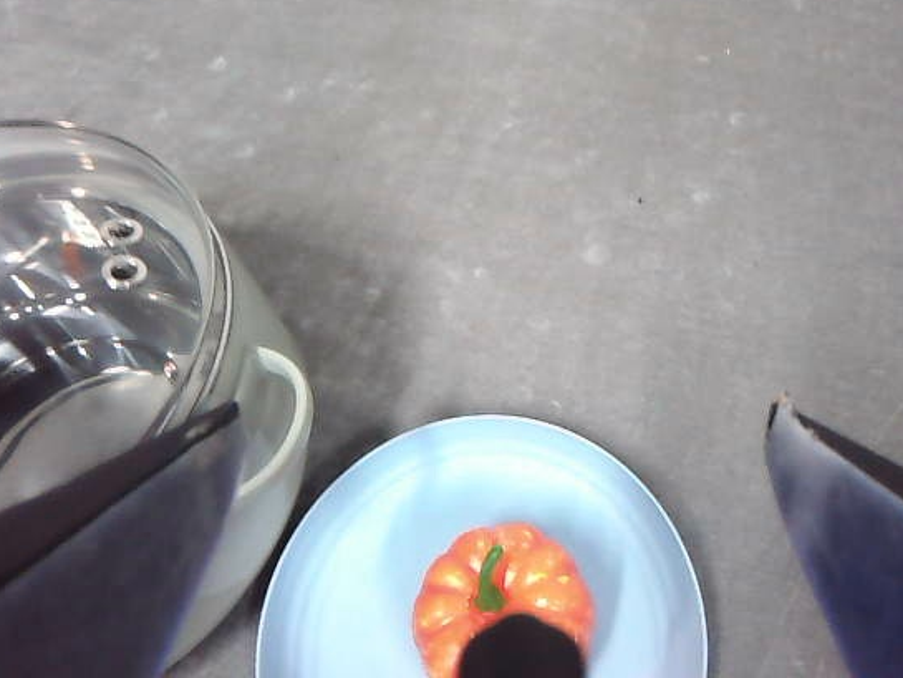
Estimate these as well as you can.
Estimate depth: the plate at x=415, y=531. (Unit: inches) Answer: 15.0
how much to nudge the hand left or right for the plate at x=415, y=531
(Unit: inches) Answer: 1.9 to the left
